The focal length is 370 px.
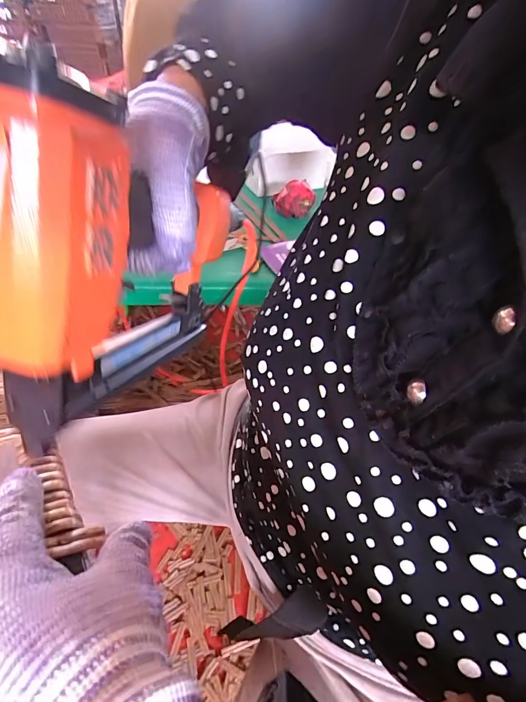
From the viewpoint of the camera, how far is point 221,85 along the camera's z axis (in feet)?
0.793

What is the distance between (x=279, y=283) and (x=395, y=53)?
5.29 inches

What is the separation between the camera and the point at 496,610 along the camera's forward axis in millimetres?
141

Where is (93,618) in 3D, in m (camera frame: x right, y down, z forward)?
(-0.058, 0.091, 0.127)

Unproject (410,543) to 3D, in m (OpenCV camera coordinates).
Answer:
(0.064, 0.083, 0.161)

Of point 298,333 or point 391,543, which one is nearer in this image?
point 391,543

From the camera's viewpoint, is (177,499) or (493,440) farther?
(177,499)

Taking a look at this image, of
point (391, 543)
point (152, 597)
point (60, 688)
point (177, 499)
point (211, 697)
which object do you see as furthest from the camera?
point (211, 697)

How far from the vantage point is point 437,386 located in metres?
0.145

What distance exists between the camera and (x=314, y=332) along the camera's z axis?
20.1 cm

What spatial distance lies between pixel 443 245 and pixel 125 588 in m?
0.177

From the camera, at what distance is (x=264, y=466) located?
27.7 cm

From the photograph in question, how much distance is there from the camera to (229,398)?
0.467 meters

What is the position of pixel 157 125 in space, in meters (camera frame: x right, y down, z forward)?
(-0.055, -0.116, 0.191)

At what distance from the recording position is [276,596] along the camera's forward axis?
302 millimetres

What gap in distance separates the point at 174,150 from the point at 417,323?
5.76 inches

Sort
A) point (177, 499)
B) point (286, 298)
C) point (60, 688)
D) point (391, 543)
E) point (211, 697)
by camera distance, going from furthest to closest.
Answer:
point (211, 697), point (177, 499), point (286, 298), point (391, 543), point (60, 688)

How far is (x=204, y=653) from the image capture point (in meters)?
0.617

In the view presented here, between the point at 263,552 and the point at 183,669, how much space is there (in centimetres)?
49.2

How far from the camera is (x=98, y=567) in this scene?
156mm

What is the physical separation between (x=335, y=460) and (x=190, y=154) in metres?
0.176

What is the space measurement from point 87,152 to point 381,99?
0.150m

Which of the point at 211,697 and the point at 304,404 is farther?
the point at 211,697
